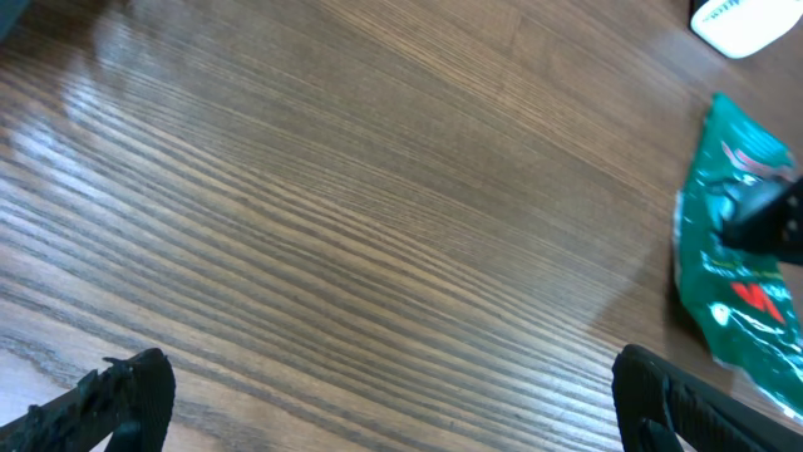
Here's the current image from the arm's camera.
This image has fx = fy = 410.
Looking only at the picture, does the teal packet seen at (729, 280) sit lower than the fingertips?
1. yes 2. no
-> 2. no
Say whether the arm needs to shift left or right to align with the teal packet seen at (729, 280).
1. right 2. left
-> 1. right
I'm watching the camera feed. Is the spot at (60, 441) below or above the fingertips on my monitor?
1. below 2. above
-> 1. below
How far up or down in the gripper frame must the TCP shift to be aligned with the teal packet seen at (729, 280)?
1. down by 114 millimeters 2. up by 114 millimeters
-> 1. down by 114 millimeters
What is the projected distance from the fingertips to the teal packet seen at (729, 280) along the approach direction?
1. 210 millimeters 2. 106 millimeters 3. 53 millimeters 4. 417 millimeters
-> 1. 210 millimeters
